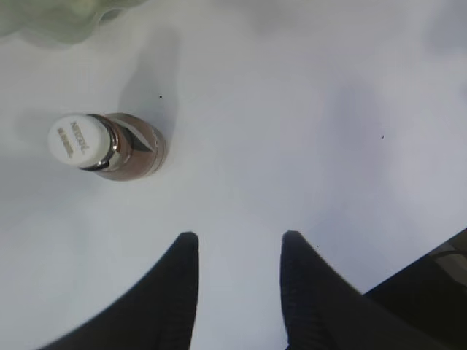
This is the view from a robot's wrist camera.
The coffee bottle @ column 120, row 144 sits 241 millimetres from the camera.
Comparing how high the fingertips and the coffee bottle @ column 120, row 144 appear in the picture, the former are lower.
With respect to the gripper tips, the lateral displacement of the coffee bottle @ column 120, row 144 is 79 millimetres to the left.
